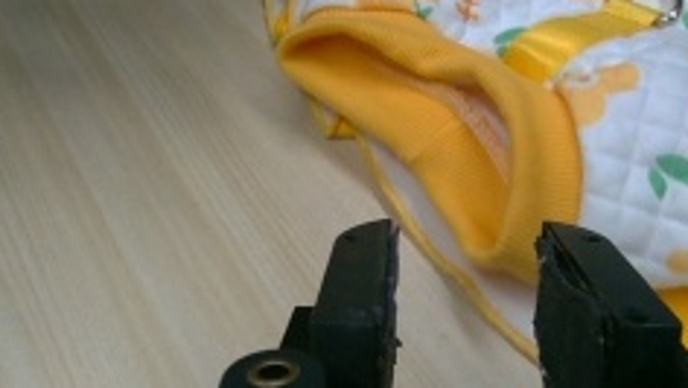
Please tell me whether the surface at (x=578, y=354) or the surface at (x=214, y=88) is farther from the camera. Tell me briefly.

The more distant is the surface at (x=214, y=88).

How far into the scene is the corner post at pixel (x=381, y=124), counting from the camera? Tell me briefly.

I can't spot any corner post.

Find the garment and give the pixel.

(x=686, y=59)

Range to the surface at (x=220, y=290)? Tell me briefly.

About 193 millimeters.

